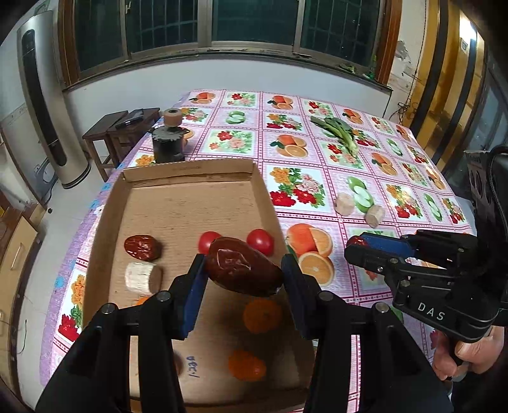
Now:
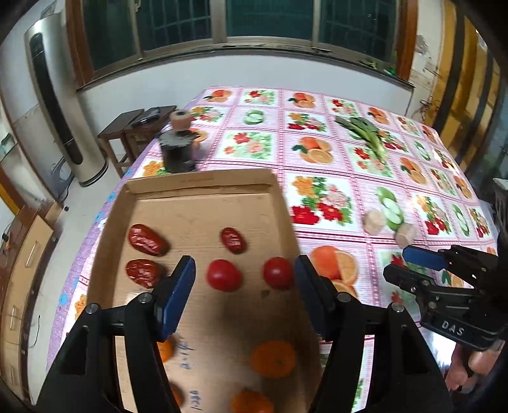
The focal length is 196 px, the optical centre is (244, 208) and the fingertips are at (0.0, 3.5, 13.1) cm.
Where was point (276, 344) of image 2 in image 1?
[262, 301]
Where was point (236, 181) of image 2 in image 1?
[221, 170]
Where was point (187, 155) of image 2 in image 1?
[178, 149]
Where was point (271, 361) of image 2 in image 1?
[259, 316]
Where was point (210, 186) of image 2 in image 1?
[198, 174]
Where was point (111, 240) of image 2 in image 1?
[109, 221]
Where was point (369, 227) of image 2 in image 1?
[340, 209]
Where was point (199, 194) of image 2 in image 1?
[188, 182]
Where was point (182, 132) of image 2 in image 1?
[173, 128]
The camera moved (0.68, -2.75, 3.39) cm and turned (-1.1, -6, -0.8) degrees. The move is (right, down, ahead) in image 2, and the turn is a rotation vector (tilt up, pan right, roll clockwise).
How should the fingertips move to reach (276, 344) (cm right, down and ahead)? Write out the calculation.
In image 1: (262, 301)
Lens distortion: too large to triangulate
Depth by eye: about 12.9 cm
Right of the camera: about 2.6 cm
Down from the camera: about 11.0 cm
Offset = (right, down, depth) - fingertips = (2.6, 11.0, 12.9) - (0.0, 3.5, 13.1) = (2.6, 7.5, -0.2) cm
Would closing now pinch that exact spot? no
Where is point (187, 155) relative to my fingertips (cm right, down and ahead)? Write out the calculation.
In image 1: (178, 149)
Lens distortion: too large to triangulate
Depth by eye: about 28.0 cm
Right of the camera: about -8.5 cm
Down from the camera: about -8.0 cm
Offset = (right, down, depth) - fingertips = (-8.5, -8.0, 28.0) - (0.0, 3.5, 13.1) = (-8.5, -11.5, 14.9) cm
Would closing now pinch that exact spot? no
